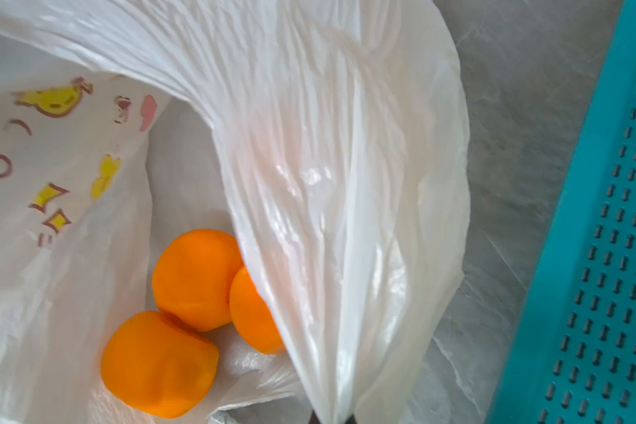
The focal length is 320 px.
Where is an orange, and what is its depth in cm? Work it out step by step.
Pixel: (159, 361)
Endpoints: (110, 339), (206, 393)
Size in the image = sqrt((206 - 110)**2 + (393 - 339)**2) = 110 px
Physical size ~ 7.4 cm
Distance from the camera = focal length * physical size / size in the image = 320 * 7.4 / 110 = 21.5 cm
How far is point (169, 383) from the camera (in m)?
0.207
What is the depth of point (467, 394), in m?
0.214
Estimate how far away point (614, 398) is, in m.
0.191
